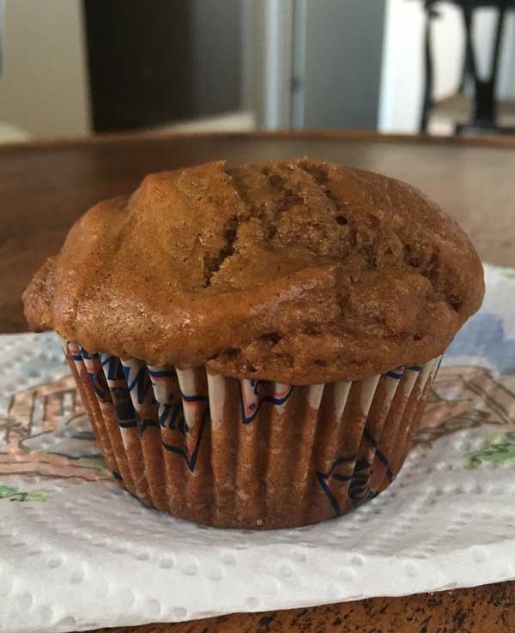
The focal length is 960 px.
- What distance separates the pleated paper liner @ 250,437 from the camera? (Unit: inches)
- Maybe 6.7 in.
